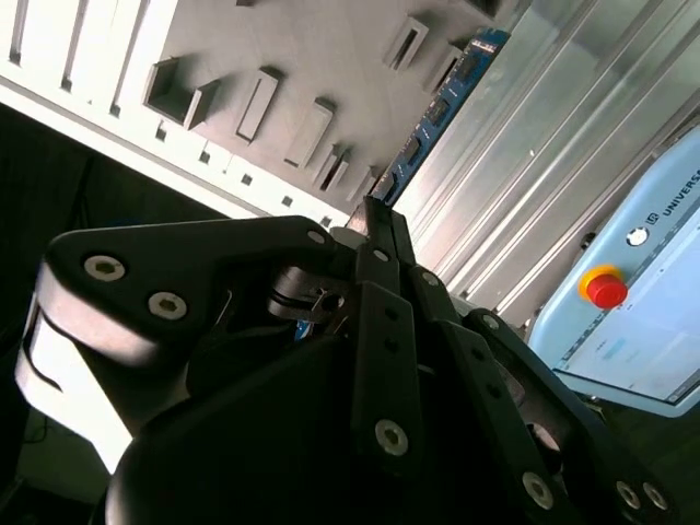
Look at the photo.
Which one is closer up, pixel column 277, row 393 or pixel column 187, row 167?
Pixel column 277, row 393, it seems.
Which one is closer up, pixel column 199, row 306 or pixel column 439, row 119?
Pixel column 199, row 306, it seems.
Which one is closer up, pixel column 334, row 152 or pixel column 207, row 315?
Pixel column 207, row 315, it seems.
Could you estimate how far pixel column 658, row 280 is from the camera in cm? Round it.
It's roughly 38 cm from the lens.
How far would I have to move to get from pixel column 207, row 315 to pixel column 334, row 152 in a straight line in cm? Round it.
Approximately 28 cm.
